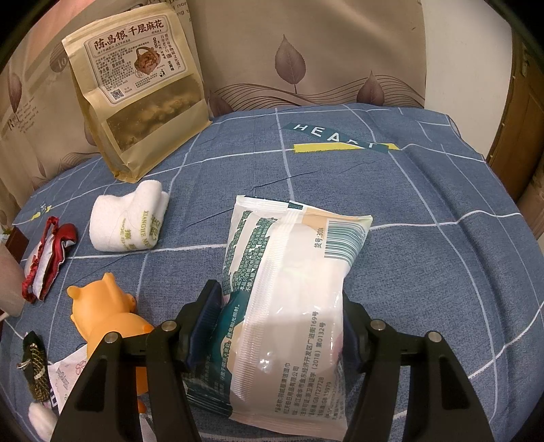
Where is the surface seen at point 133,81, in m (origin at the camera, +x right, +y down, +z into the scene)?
(-0.171, -0.185, 0.166)

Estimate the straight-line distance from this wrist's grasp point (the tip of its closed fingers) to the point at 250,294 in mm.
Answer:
42

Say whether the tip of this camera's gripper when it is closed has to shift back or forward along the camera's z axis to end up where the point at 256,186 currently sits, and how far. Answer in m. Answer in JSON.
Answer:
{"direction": "forward", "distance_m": 0.056}

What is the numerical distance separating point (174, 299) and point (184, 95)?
277 millimetres

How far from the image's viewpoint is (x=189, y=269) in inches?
5.37

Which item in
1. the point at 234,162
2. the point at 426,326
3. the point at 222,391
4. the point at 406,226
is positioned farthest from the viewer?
the point at 234,162

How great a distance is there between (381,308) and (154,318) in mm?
143

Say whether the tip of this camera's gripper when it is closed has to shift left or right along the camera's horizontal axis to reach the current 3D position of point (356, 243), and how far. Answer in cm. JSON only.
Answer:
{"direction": "right", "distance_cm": 4.4}

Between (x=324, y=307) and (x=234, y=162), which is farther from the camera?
(x=234, y=162)

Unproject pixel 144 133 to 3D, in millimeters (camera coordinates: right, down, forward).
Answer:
(-161, -123, 209)

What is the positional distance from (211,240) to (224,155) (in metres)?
0.123

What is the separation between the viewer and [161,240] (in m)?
0.156

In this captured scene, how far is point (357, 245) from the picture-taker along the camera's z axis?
0.340ft

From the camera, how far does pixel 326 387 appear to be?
0.066 meters

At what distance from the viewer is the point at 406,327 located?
0.095 metres

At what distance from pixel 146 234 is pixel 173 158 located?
0.147 meters

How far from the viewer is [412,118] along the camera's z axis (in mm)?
274

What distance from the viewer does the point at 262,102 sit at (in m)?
0.324

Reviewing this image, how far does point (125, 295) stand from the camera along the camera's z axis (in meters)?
0.105

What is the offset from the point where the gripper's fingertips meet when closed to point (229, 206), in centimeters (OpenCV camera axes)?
(-3.6, -5.6, 4.3)

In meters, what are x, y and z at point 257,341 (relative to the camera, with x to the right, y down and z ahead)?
(-0.006, 0.045, 0.077)

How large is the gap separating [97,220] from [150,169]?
0.121 meters

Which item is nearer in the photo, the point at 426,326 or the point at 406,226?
the point at 426,326

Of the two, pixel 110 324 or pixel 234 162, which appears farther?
pixel 234 162

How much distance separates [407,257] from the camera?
124 millimetres

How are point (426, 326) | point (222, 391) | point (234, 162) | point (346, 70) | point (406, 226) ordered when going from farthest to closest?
point (346, 70) > point (234, 162) > point (406, 226) > point (426, 326) > point (222, 391)

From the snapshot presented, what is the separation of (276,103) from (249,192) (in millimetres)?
247
